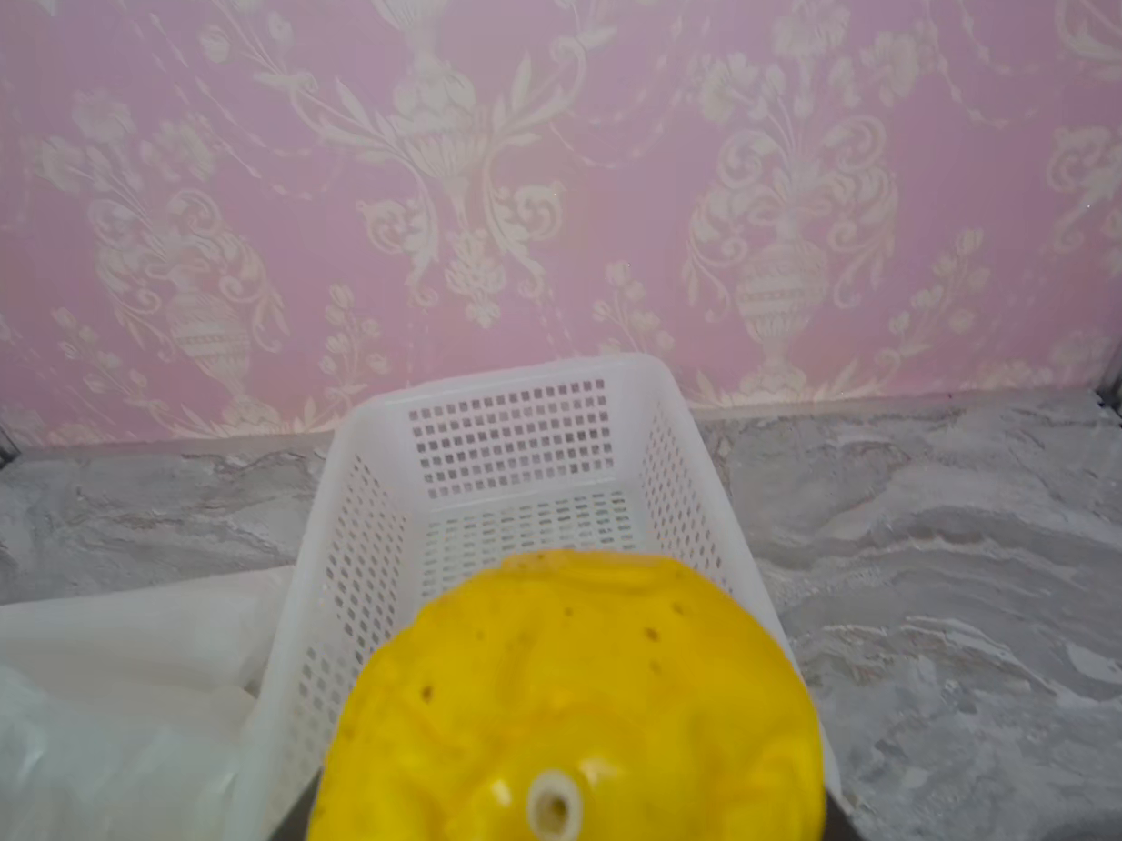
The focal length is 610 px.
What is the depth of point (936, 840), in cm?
31.9
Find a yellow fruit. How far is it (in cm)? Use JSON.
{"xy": [574, 793], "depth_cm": 5.7}
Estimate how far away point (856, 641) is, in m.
0.407
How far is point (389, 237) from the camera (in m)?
0.544
